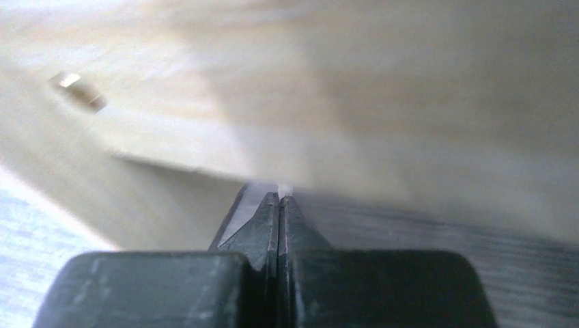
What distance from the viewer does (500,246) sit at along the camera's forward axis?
0.124 metres

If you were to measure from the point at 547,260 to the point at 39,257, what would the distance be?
0.838 feet

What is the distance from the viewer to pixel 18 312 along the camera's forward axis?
15.1cm

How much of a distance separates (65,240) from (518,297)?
0.229 meters

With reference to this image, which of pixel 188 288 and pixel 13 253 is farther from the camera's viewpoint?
pixel 13 253

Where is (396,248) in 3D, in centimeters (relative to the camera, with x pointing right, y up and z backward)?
(5.0, -3.6, -13.3)

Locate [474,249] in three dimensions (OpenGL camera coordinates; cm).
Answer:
(8.1, -3.5, -12.5)

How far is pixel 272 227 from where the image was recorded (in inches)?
3.95

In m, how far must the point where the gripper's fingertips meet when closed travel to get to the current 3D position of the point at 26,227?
0.170

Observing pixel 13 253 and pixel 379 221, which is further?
pixel 13 253

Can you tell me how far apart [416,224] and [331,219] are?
0.040 metres

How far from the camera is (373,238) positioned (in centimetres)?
13.8

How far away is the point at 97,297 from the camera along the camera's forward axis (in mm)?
31

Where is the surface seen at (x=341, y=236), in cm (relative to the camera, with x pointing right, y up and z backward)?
(2.7, -3.3, -14.2)

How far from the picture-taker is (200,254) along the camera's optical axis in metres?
0.035

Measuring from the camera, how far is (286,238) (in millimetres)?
90

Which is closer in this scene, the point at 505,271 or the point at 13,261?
the point at 505,271

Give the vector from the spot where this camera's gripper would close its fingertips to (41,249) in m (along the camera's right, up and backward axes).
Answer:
(-0.143, -0.031, -0.025)

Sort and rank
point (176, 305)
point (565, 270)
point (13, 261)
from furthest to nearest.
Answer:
point (13, 261) → point (565, 270) → point (176, 305)

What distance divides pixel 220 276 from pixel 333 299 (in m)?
0.013

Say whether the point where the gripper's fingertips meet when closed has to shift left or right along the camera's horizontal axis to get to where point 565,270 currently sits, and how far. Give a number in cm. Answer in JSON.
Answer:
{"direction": "right", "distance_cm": 11.2}

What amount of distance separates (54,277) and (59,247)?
0.066ft

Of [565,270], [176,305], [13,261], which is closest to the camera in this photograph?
[176,305]

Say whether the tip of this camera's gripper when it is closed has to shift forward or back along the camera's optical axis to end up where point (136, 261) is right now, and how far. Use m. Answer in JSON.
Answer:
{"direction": "back", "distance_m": 0.115}

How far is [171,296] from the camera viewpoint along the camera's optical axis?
32 millimetres

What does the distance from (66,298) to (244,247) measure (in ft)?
0.176

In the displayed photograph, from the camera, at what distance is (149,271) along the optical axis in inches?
1.31
